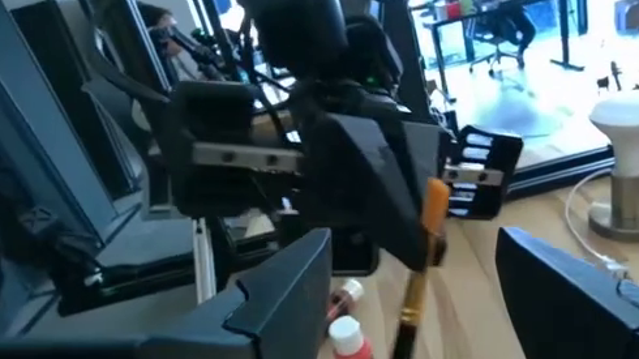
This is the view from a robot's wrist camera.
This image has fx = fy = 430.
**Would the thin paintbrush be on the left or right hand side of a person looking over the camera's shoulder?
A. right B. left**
A

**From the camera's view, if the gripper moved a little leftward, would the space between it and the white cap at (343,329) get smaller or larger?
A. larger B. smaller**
B

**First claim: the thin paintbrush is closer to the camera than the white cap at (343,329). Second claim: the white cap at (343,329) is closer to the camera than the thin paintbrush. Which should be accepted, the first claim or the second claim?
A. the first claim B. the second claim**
A

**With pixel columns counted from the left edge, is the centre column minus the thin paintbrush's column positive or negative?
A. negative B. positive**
A

